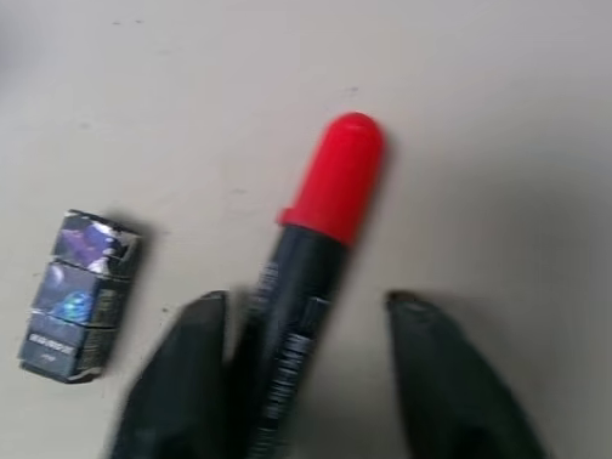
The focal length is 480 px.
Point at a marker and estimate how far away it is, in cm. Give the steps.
Pixel: (290, 300)
Edges: (233, 453), (360, 113)
Size in pixels = √((360 - 233)² + (453 - 113)²) = 363 px
Actual size ≈ 9.3 cm
Depth = focal length · actual size / size in pixels = 480 · 9.3 / 363 = 12.3 cm
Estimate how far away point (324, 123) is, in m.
0.13
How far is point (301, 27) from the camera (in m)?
0.13
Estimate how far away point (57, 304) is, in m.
0.12
